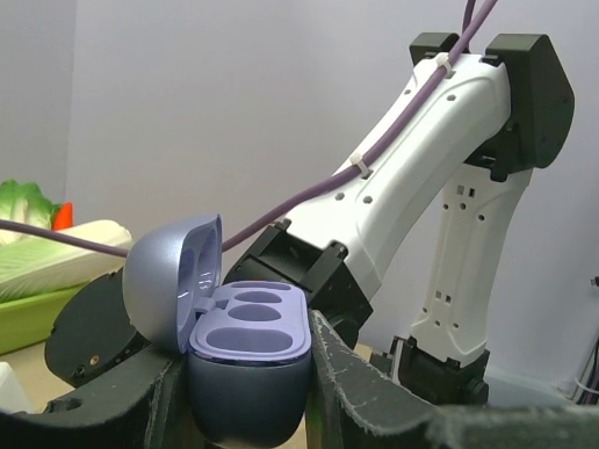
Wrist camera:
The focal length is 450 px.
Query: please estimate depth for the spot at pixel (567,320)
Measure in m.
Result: 0.720 m
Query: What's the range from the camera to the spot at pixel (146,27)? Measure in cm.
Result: 82.8 cm
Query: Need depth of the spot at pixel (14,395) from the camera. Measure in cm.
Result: 23.2 cm
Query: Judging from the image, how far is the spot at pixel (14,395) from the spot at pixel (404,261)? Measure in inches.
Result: 25.2 in
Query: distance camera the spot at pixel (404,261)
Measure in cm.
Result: 77.9 cm
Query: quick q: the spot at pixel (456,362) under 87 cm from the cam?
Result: Yes
